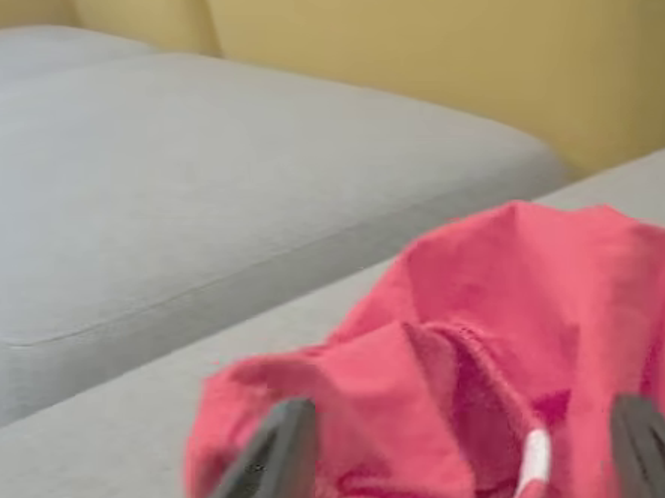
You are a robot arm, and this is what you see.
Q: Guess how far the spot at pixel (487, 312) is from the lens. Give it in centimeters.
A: Roughly 25 cm.
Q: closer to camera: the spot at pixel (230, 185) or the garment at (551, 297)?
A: The garment at (551, 297).
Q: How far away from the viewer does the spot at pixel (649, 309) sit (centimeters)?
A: Roughly 20 cm.
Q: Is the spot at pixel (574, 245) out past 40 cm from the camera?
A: No.
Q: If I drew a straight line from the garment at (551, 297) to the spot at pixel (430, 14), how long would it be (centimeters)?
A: Roughly 76 cm.
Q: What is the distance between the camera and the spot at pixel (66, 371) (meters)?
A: Roughly 0.53 m.
